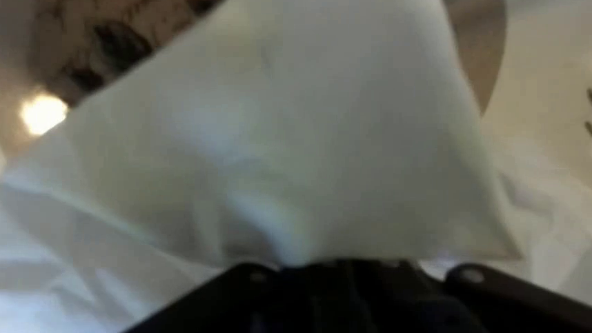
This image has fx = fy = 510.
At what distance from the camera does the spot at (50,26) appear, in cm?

13cm

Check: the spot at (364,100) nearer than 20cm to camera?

yes

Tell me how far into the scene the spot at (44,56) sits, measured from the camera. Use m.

0.13m

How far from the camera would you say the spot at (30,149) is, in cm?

14cm

